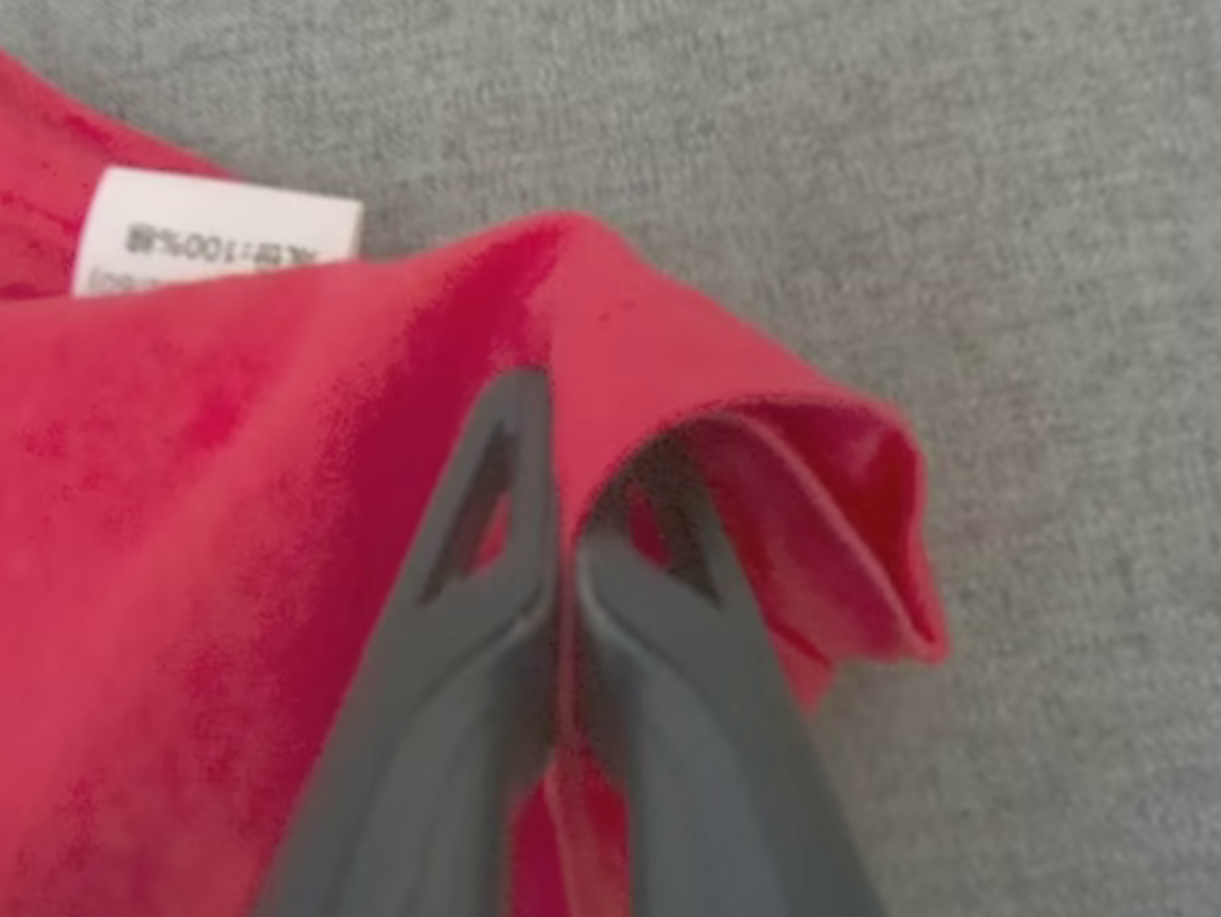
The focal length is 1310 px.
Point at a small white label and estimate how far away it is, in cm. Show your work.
Position in the image: (211, 227)
Edges: (83, 230), (361, 230)
Apparent size = 361 − 83 = 278 px
True size ≈ 2.7 cm
Depth = focal length × true size / apparent size = 1310 × 2.7 / 278 = 12.7 cm
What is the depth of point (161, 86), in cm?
14.8
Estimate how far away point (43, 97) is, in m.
0.14
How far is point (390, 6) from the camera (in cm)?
14.5
